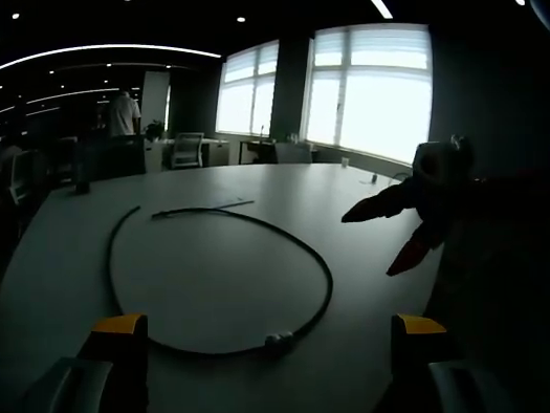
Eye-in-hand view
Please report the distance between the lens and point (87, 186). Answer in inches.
The camera is 25.7 inches from point (87, 186).
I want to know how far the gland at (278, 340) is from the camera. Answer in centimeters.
Its depth is about 21.6 centimeters.
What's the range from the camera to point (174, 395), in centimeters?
I'd estimate 14.0 centimeters.
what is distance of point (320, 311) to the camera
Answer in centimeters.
Somewhere near 28.3 centimeters.
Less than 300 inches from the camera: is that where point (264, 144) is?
Yep
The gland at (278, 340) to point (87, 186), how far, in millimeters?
My estimate is 902 millimeters.
